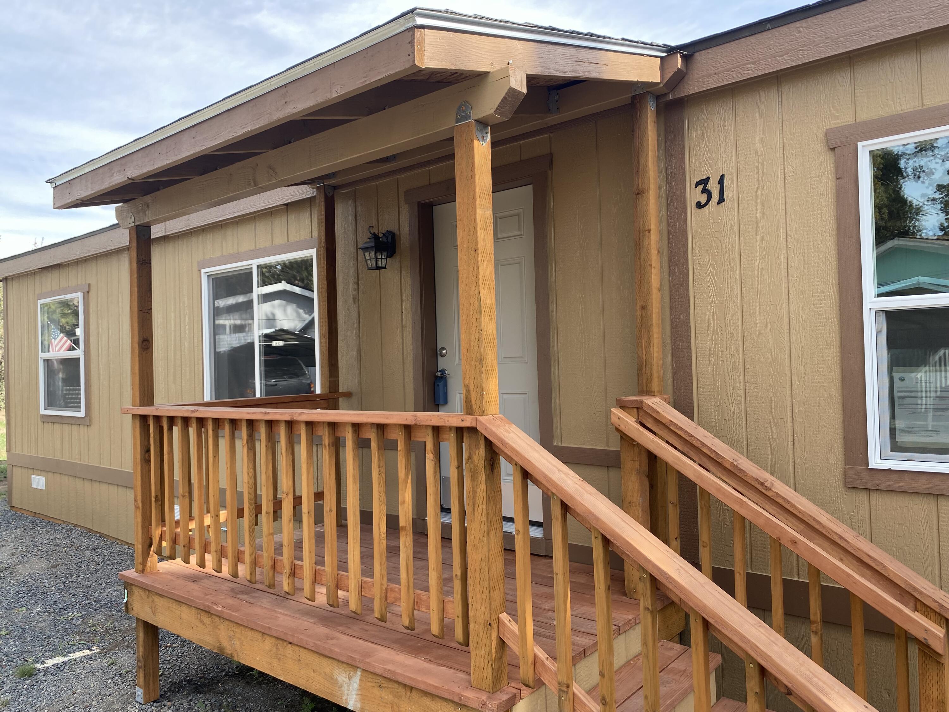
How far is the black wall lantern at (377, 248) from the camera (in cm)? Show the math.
Opposite edges: (372, 226), (372, 270)
True span ≈ 29.3 cm
Span in pixels = 270 − 226 = 44 px
Focal length ≈ 710 px
Depth = focal length × true span ÷ span in pixels = 710 × 29.3 ÷ 44 = 472.8 cm
